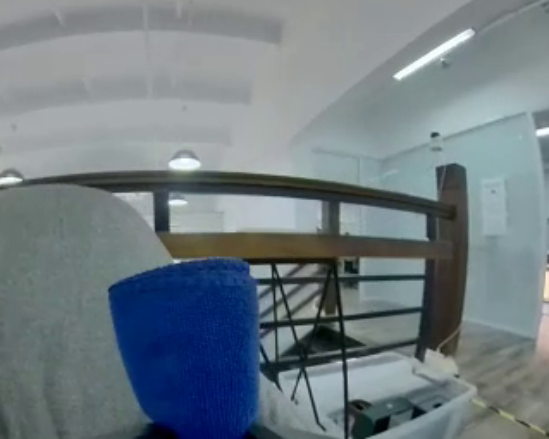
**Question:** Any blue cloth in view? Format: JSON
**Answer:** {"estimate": true}

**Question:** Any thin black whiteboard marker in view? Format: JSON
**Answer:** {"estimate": false}

